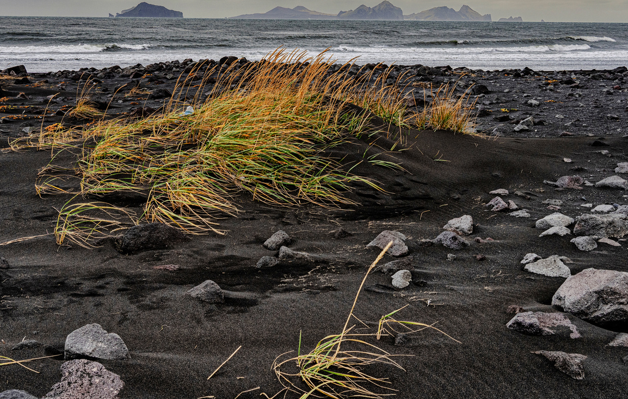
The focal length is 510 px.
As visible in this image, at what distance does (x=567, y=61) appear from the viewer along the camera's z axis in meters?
20.4

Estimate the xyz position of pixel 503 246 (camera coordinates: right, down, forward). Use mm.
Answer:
(1040, 262, 2902)

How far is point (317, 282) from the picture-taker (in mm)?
2390

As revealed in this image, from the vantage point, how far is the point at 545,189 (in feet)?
13.7

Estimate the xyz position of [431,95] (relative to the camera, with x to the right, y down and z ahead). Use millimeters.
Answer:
(2141, -1911, 9538)

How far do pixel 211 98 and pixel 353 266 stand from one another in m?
3.11

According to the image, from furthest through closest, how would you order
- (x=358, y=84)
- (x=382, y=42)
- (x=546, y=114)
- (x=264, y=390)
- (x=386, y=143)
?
1. (x=382, y=42)
2. (x=546, y=114)
3. (x=358, y=84)
4. (x=386, y=143)
5. (x=264, y=390)

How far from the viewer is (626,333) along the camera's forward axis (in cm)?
200

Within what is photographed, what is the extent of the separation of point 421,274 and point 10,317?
181cm

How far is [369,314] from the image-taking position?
83.2 inches

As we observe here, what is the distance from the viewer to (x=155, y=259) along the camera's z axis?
255cm

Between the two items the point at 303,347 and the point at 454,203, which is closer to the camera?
the point at 303,347

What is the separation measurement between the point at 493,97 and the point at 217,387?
930cm

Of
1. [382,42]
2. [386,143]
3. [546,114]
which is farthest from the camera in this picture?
[382,42]

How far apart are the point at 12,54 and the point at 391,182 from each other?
65.7 ft

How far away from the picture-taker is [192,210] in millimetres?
3126

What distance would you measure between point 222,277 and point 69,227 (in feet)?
3.45

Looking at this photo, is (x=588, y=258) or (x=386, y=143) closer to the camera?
(x=588, y=258)

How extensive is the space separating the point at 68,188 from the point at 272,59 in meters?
2.32

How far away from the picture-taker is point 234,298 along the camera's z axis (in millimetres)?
2219

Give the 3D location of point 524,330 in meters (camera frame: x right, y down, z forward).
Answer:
(0.80, 0.50, 2.01)

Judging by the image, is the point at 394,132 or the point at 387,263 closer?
the point at 387,263

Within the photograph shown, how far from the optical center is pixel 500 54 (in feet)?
78.7
